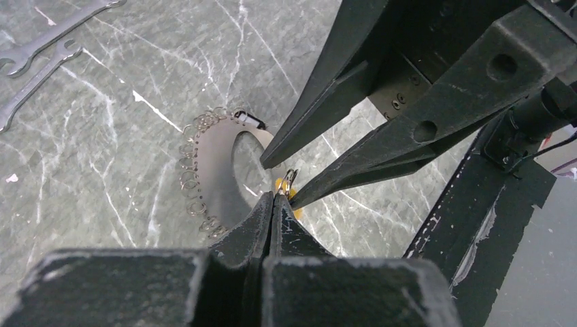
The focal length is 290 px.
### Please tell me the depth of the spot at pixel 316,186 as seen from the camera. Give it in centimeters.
Close to 14.5 cm.

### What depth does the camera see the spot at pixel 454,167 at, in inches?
Approximately 17.0 in.

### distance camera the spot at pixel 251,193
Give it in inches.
Estimated at 15.1 in.

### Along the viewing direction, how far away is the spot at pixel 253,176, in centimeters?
About 39.2 cm.

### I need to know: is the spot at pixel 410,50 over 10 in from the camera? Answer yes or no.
No

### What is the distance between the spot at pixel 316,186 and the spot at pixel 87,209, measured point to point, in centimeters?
Estimated: 33.2 cm.

